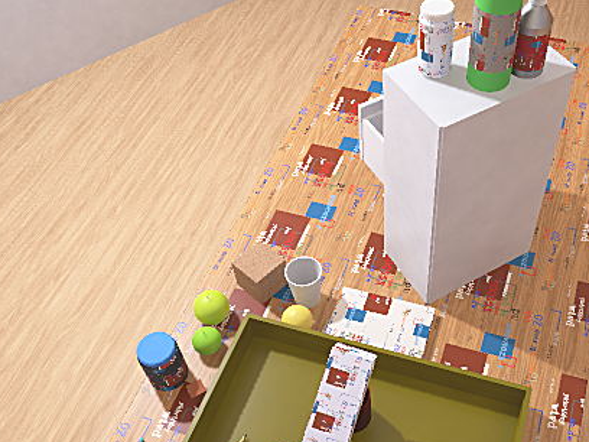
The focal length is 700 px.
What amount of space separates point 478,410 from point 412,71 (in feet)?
2.20

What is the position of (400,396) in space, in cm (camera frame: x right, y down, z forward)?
(21.4, 35.6, 139.7)

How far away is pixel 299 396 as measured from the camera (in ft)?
4.67

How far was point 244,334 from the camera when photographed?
147.4cm

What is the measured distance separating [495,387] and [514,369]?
0.340ft

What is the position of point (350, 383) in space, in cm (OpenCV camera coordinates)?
(9.6, 28.3, 120.8)

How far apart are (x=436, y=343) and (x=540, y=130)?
0.49m

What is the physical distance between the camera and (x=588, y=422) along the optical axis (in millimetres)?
2050

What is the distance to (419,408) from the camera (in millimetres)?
1375

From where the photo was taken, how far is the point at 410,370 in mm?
1399

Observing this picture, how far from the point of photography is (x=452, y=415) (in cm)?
135.6

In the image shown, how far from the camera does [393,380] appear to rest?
4.664ft

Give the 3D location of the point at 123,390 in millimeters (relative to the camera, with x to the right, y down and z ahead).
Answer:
(-545, 546, 2314)

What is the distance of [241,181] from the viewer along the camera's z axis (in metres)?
2.87

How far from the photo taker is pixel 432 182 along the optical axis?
1256mm
